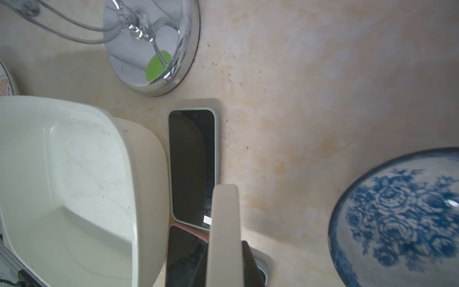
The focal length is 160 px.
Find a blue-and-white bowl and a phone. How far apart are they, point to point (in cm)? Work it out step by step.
Blue-and-white bowl: at (394, 226), depth ≈ 14.1 cm
Phone: at (193, 124), depth ≈ 20.5 cm
Difference across the image ≈ 21.1 cm
Depth difference = 20.5 − 14.1 = 6.4 cm
Total distance = √(difference across the image² + depth difference²) = √(21.1² + 6.4²) = 22.0 cm
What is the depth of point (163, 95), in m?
0.227
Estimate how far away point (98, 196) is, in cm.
32.1
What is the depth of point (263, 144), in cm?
18.4
